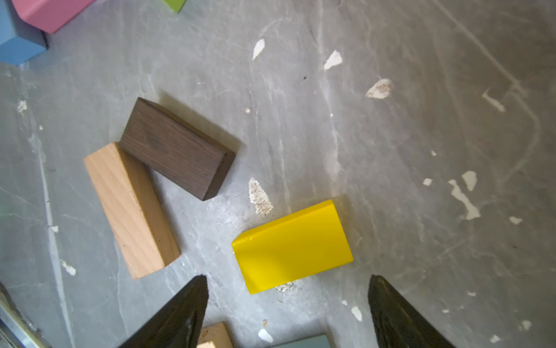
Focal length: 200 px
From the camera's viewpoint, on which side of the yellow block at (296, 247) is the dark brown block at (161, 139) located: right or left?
left
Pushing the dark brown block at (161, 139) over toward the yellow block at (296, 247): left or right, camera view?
right
